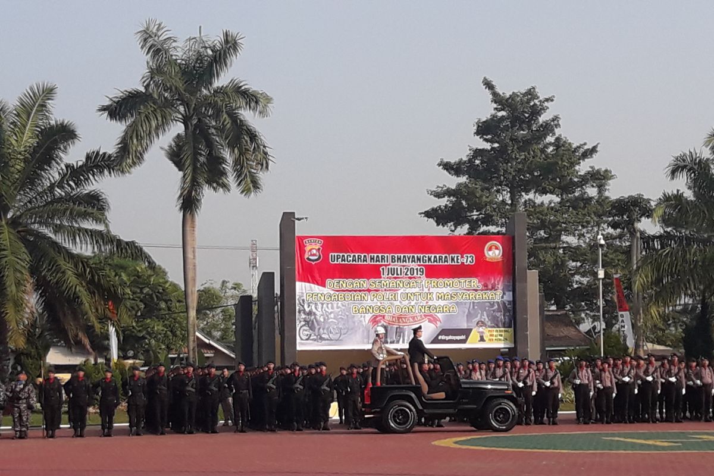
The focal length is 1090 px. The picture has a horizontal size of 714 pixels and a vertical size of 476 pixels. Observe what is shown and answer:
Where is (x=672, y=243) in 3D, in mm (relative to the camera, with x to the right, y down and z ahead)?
(10318, 166, 35719)

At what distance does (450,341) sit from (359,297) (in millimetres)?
3213

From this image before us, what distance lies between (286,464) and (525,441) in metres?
5.89

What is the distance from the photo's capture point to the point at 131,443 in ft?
72.8

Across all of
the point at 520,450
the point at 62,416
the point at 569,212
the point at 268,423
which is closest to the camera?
the point at 520,450

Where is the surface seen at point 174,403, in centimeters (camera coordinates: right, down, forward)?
(-442, 400, 2644)

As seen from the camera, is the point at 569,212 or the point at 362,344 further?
the point at 569,212

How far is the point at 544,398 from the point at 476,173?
38.1 meters

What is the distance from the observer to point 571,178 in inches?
2464

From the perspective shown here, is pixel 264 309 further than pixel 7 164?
Yes

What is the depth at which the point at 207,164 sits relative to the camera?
1419 inches

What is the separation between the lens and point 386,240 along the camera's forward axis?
114 ft

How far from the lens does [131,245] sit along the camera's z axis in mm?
31203

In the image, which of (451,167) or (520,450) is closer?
(520,450)

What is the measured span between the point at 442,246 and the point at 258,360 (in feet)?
28.0

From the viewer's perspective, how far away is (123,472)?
15.9 meters

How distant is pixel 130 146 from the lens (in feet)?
111

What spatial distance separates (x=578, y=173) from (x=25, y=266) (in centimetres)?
4082

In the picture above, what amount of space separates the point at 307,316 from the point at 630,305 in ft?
91.5

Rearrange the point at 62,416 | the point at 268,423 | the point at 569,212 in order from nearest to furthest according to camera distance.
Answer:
the point at 268,423 → the point at 62,416 → the point at 569,212

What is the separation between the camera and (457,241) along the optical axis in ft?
116

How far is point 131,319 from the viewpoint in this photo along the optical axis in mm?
31031

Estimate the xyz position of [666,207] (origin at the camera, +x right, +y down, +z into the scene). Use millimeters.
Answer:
(9753, -965, 34344)
